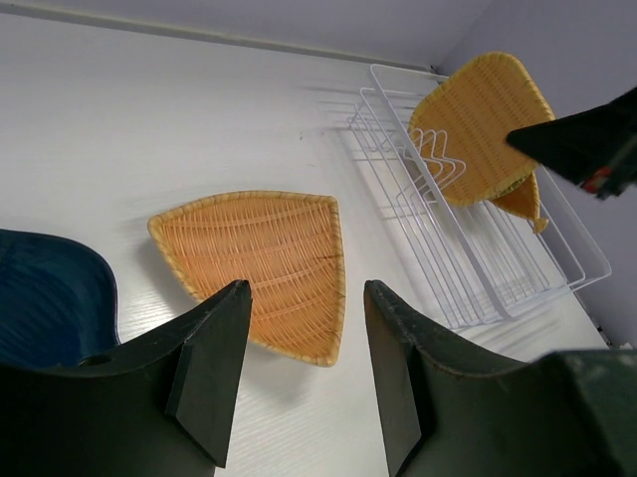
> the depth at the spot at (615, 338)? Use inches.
29.4 in
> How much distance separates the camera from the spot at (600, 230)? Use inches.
29.0 in
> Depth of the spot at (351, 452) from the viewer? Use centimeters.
39.2 cm
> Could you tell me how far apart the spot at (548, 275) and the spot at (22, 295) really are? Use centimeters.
78.6 cm
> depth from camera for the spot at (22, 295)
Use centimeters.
31.7 cm
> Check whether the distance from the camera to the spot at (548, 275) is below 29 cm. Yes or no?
no
